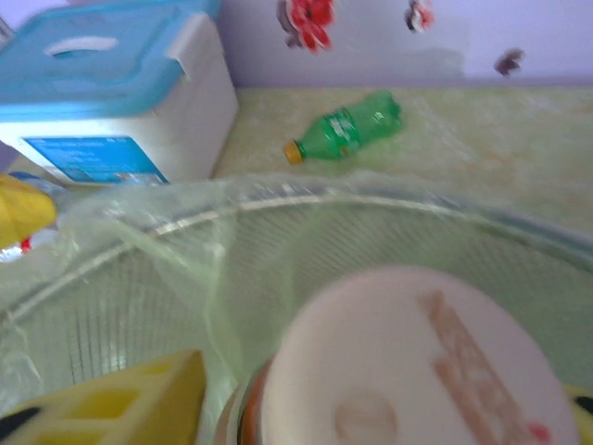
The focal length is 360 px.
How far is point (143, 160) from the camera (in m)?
0.48
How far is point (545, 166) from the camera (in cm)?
42.9
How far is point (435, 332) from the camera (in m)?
0.07
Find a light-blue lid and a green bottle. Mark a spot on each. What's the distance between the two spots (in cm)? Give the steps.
Light-blue lid: pixel (54, 79), depth: about 42.6 cm
Green bottle: pixel (340, 132), depth: about 45.7 cm
Gap across the image: about 34.9 cm
Depth gap = 45.7 - 42.6 = 3.1 cm
Straight-line distance = sqrt(gap across the image^2 + depth gap^2) = sqrt(34.9^2 + 3.1^2) = 35.0 cm
